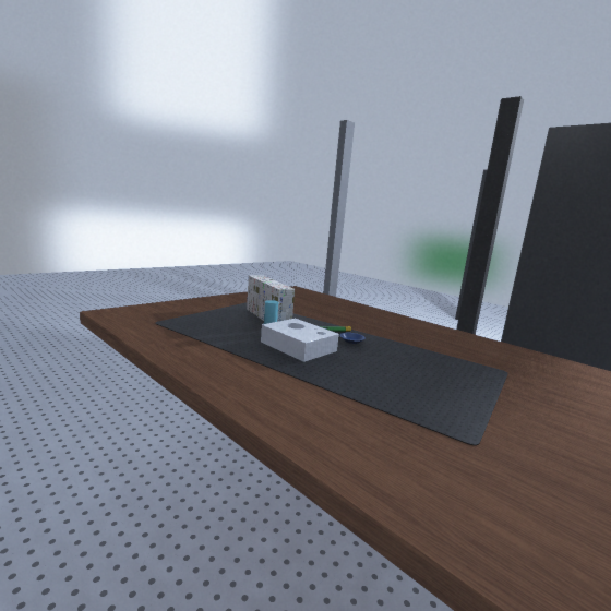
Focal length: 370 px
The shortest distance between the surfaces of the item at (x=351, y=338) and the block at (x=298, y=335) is 1.9 inches.
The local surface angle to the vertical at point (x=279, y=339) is 1 deg.
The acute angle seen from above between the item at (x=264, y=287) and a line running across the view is 59 deg.
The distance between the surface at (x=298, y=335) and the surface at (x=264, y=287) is 8.2 inches.
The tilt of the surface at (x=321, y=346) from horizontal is 90 deg.
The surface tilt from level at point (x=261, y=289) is 89 deg.
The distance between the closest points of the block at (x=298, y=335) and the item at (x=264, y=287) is 1.5 inches.
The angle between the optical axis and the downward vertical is 76 deg.
